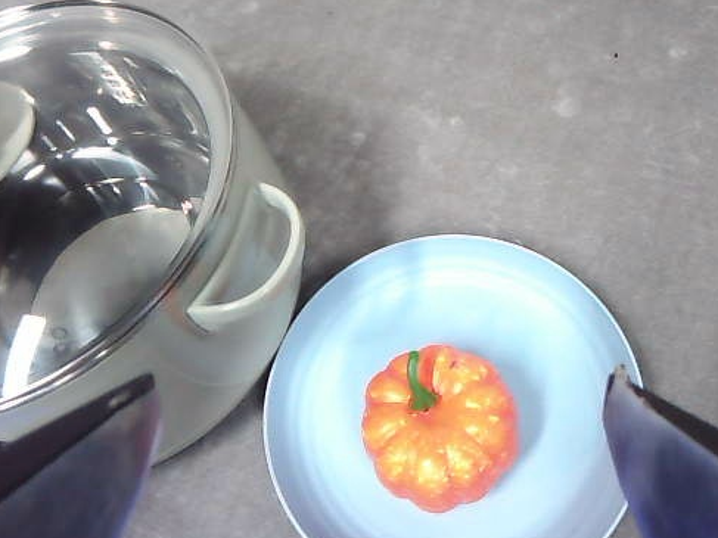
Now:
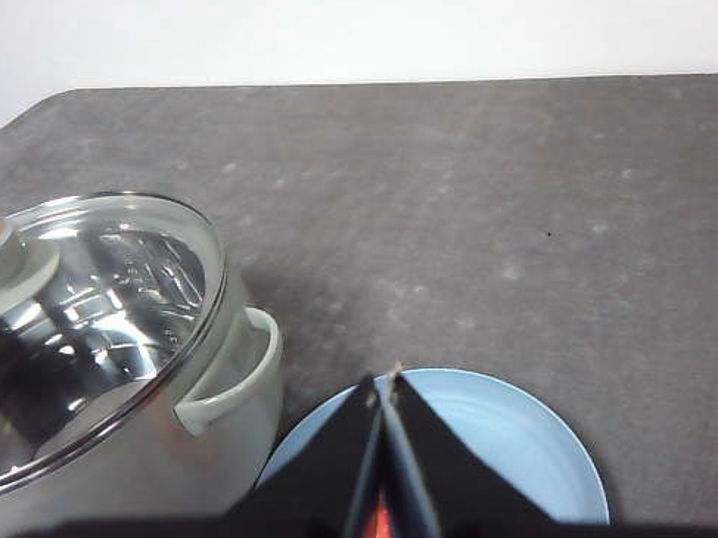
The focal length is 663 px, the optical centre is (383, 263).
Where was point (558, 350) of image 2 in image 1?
[609, 212]
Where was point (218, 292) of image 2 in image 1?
[229, 168]
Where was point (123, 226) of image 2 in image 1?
[102, 44]
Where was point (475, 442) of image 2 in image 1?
[508, 317]
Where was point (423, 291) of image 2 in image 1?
[461, 123]
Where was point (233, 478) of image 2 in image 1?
[253, 356]
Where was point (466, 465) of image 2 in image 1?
on the gripper
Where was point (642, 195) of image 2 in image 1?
out of view
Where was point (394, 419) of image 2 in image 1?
on the gripper
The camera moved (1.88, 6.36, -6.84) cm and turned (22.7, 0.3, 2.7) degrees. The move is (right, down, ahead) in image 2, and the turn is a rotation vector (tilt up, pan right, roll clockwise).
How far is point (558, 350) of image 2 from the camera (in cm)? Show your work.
Match in image 1: (609, 212)
Lens distortion: small
With the camera's turn undone = (609, 212) rotated by (-22.7, -0.3, -2.7) degrees = (619, 471)
Disparity in y = 471 - 350 = 121 px
Pixels from centre = 471 - 263 = 208 px
Depth = (focal length * move down - pixels from centre * move ahead) / disparity = (663 * 6.36 - 208 * (-6.84)) / 121 = (4216.68 - (-1422.72)) / 121 = 5639.4 / 121 = 46.6 cm
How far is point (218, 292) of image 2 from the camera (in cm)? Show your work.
Match in image 1: (229, 168)
Lens distortion: small
With the camera's turn undone = (229, 168) rotated by (-22.7, -0.3, -2.7) degrees = (223, 443)
Disparity in y = 443 - 292 = 151 px
Pixels from centre = 443 - 263 = 180 px
Depth = (focal length * move down - pixels from centre * move ahead) / disparity = (663 * 6.36 - 180 * (-6.84)) / 151 = (4216.68 - (-1231.2)) / 151 = 5447.88 / 151 = 36.1 cm
